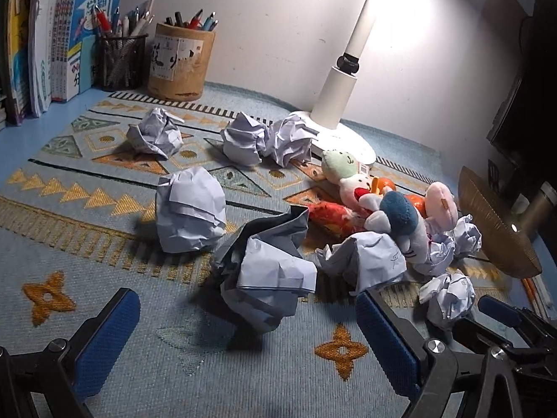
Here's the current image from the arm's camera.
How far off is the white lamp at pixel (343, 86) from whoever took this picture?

347 millimetres

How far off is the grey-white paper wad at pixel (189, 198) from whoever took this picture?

159 millimetres

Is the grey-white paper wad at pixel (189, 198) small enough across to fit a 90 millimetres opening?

Yes

